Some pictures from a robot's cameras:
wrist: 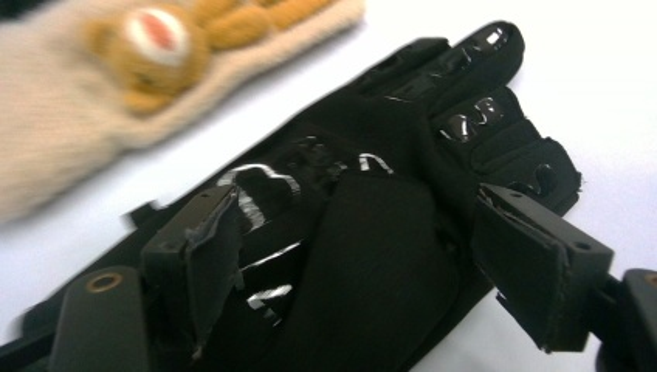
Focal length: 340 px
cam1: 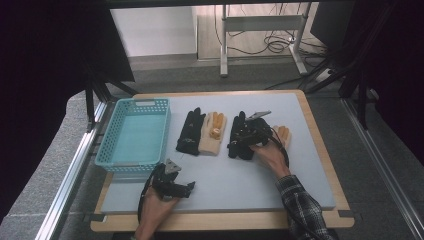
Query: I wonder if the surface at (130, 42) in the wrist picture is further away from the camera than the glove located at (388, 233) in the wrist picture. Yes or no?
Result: yes
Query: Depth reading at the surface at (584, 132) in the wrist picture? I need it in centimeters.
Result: 15.1 centimeters or so.
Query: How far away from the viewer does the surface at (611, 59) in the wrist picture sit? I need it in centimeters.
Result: 16.8 centimeters or so.
